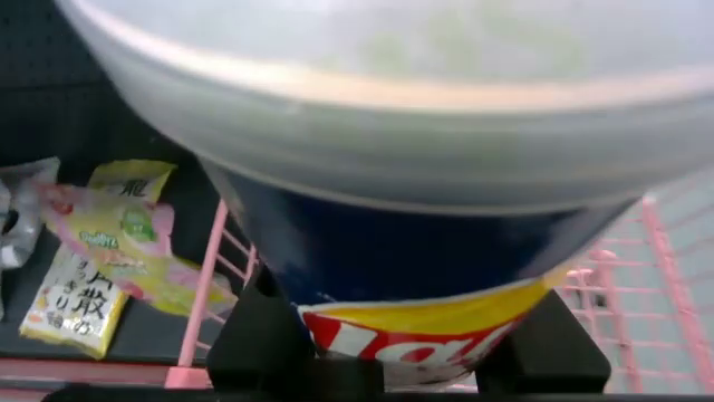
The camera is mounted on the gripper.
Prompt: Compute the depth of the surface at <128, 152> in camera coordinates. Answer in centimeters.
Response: approx. 55.5 centimeters

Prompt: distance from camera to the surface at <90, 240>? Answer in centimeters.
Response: approx. 35.2 centimeters

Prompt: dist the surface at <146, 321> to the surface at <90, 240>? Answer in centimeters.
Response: approx. 15.7 centimeters

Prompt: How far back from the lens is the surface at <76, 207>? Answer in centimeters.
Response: approx. 34.1 centimeters

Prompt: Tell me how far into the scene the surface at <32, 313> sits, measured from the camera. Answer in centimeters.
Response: approx. 46.4 centimeters

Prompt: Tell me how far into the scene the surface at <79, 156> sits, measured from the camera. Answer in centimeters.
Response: approx. 57.6 centimeters

